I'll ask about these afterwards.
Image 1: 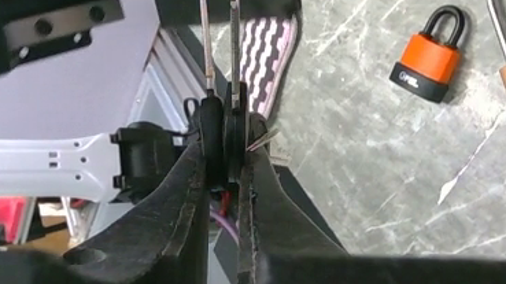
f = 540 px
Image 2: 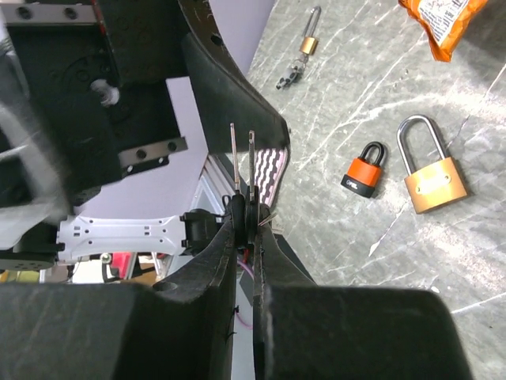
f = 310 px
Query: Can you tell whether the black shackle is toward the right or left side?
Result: right
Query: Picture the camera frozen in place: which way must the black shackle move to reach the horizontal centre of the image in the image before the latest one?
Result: left
